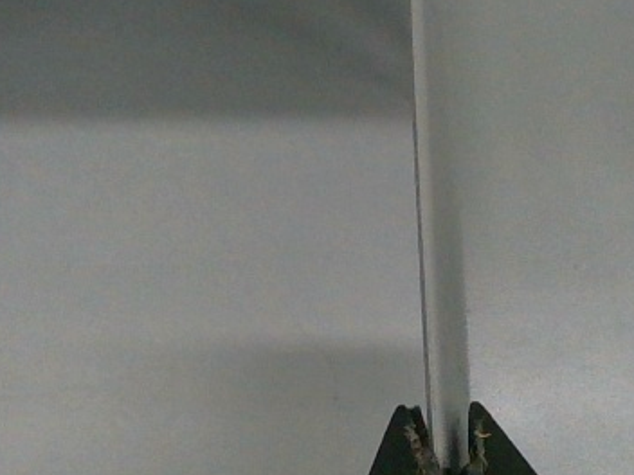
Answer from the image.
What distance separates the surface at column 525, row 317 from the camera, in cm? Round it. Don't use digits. Twelve centimetres.
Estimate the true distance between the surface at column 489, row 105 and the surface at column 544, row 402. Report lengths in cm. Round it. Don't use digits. Five centimetres.
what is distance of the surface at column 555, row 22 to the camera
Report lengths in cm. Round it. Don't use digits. Thirteen centimetres.
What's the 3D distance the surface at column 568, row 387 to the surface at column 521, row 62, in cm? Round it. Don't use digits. Six centimetres.
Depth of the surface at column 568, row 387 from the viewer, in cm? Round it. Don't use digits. Eleven centimetres.
